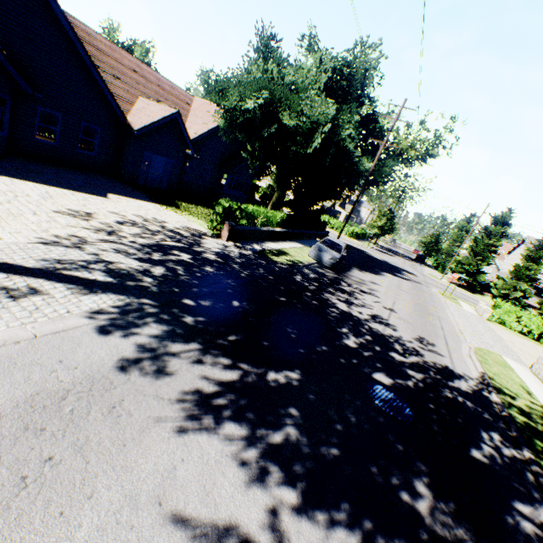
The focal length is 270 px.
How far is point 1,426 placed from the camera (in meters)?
3.07

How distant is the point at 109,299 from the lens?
5.86 meters

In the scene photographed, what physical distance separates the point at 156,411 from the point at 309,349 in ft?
13.9

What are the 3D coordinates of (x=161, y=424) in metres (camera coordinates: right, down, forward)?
(-1.54, 2.15, 3.81)

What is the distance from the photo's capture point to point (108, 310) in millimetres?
5559

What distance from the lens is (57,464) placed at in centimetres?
295

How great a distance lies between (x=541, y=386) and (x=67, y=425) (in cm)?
1700

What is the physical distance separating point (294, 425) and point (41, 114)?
28.6 meters

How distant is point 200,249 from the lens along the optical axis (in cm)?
1109

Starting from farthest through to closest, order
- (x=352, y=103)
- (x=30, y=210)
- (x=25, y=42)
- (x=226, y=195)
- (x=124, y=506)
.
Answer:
(x=226, y=195), (x=352, y=103), (x=25, y=42), (x=30, y=210), (x=124, y=506)

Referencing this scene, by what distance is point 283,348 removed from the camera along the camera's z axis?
6.83 metres

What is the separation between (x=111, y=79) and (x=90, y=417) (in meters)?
20.8

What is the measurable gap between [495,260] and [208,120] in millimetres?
55953

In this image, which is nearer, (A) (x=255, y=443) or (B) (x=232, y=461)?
(B) (x=232, y=461)

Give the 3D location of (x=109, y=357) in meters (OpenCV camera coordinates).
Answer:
(-2.69, 1.43, 4.50)

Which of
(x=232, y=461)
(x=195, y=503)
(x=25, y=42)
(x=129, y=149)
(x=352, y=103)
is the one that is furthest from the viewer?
(x=352, y=103)

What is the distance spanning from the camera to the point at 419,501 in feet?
14.2

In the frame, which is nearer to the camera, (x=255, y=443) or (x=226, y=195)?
(x=255, y=443)

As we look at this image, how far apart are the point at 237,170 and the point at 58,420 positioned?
84.1 ft

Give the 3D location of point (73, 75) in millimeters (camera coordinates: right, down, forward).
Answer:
(-10016, -9887, 13727)

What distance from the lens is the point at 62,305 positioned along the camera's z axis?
5152 millimetres

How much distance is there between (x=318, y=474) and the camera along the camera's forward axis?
13.3 ft

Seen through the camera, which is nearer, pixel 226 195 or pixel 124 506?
pixel 124 506
